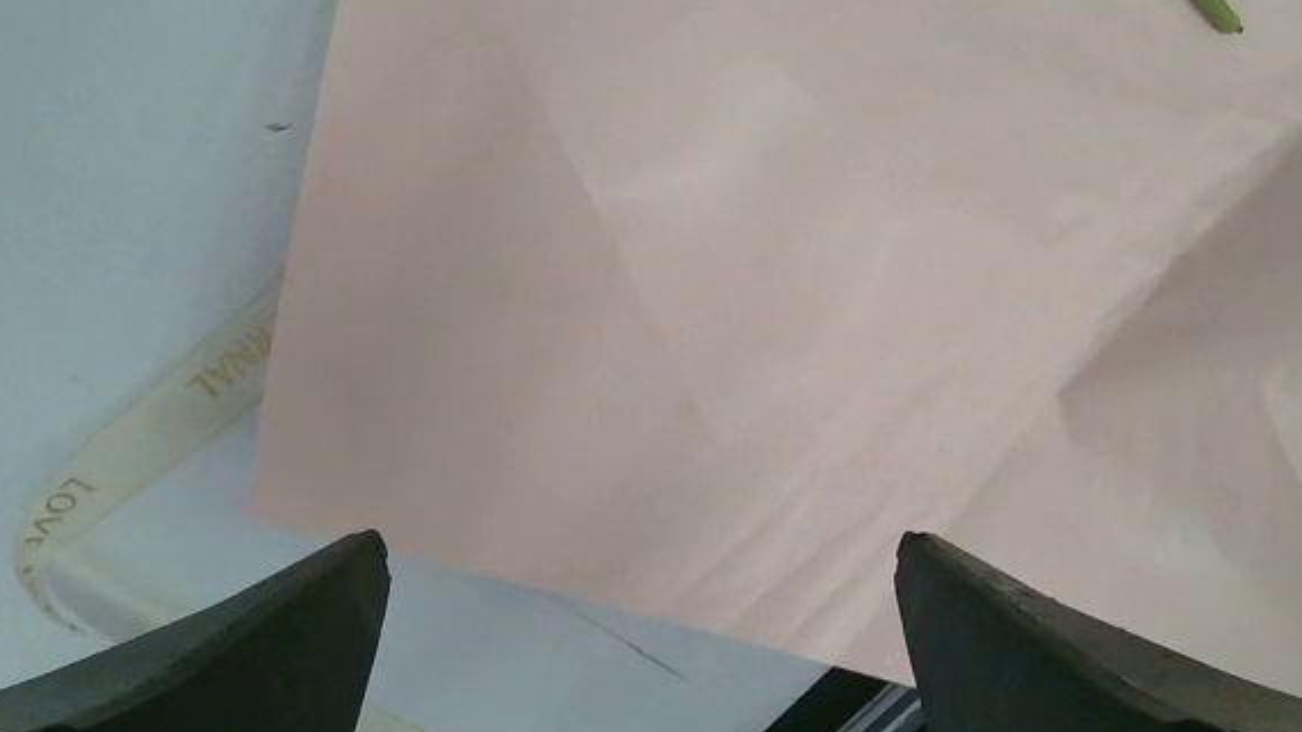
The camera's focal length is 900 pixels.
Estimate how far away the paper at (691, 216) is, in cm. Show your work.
Actual size ≈ 27.1 cm
Opposite edges: (313, 144), (1157, 305)
Apparent size = sqrt((1157 - 313)^2 + (305 - 144)^2) = 859 px
Distance = focal length * actual size / apparent size = 900 * 27.1 / 859 = 28.4 cm
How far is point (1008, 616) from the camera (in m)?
0.102
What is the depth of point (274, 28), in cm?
24.6
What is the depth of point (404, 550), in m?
0.319
